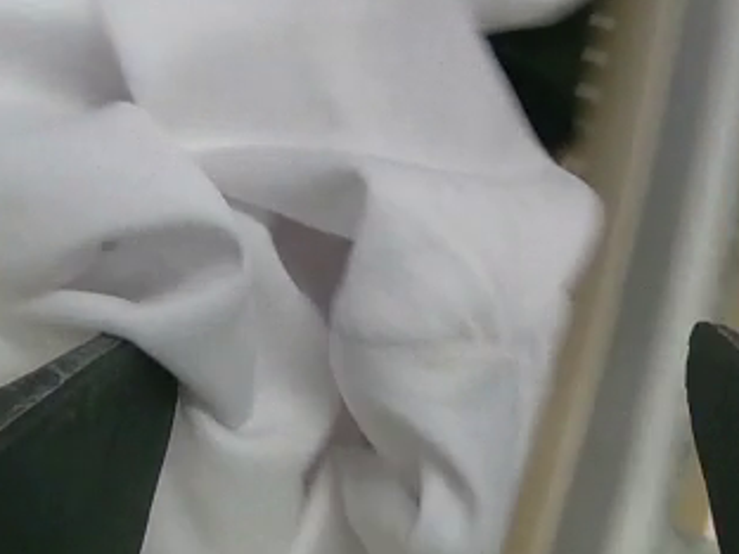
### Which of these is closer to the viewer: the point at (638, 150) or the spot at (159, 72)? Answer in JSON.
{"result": "spot at (159, 72)"}

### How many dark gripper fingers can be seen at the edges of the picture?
Two

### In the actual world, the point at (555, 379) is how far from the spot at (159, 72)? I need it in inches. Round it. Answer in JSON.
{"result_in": 5}

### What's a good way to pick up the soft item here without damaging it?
Pinch a raised fold gently

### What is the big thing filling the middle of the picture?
It is a crumpled piece of white fabric.

